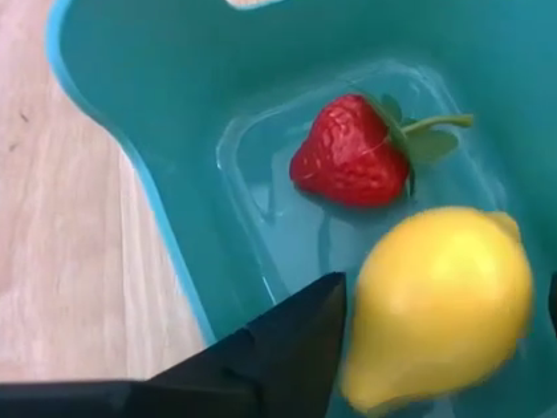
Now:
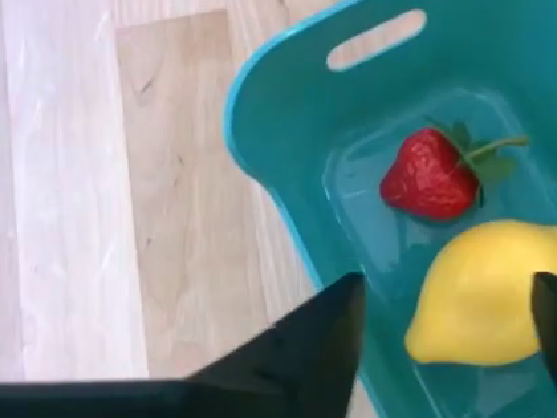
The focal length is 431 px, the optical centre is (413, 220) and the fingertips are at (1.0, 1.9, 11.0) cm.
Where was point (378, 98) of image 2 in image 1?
[292, 60]
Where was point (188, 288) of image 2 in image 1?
[12, 287]
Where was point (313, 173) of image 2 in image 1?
[203, 144]
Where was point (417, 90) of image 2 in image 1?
[340, 59]
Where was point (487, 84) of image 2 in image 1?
[421, 58]
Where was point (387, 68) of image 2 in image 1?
[304, 19]
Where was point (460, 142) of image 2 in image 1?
[389, 114]
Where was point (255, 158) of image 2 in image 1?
[105, 99]
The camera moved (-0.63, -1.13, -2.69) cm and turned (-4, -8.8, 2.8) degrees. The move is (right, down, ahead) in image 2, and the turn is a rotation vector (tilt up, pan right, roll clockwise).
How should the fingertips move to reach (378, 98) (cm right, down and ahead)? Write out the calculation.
Same point in image 1: (292, 60)
Lens distortion: small
Corrected for the turn = (292, 60) rotated by (4, 8.8, -2.8) degrees = (350, 35)
Shift in y = 35 - 98 = -63 px
Pixels from centre = 35 - 220 = -185 px
Depth = (focal length × move down - pixels from centre × move ahead) / shift = (431 × (-1.13) - (-185) × (-2.69)) / (-63) = (-487.03 - 497.65) / (-63) = -984.68 / (-63) = 15.6 cm
Right of the camera = (x - centre x) × depth / focal length = (378 - 413) × 15.6 / 431 = -1.3 cm
Down from the camera = (y - centre y) × depth / focal length = (98 - 220) × 15.6 / 431 = -4.4 cm
From the fingertips = (right, down, depth) - fingertips = (-1.3, -4.4, 15.6) - (1.0, 1.9, 11.0) = (-2.3, -6.3, 4.6) cm
Between the fingers? no
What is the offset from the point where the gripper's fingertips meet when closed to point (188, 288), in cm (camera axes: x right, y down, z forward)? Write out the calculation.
Same point in image 1: (12, 287)
Lens distortion: small
Corrected for the turn = (12, 287) rotated by (4, 8.8, -2.8) degrees = (126, 266)
Shift in x = 126 - 188 = -62 px
Pixels from centre = 126 - 413 = -287 px
Depth = (focal length × move right - pixels from centre × move ahead) / shift = (431 × (-0.63) - (-287) × (-2.69)) / (-62) = (-271.53 - 772.03) / (-62) = -1043.56 / (-62) = 16.8 cm
Right of the camera = (x - centre x) × depth / focal length = (188 - 413) × 16.8 / 431 = -8.8 cm
Down from the camera = (y - centre y) × depth / focal length = (288 - 220) × 16.8 / 431 = 2.7 cm
From the fingertips = (right, down, depth) - fingertips = (-8.8, 2.7, 16.8) - (1.0, 1.9, 11.0) = (-9.8, 0.8, 5.8) cm
Between the fingers? no
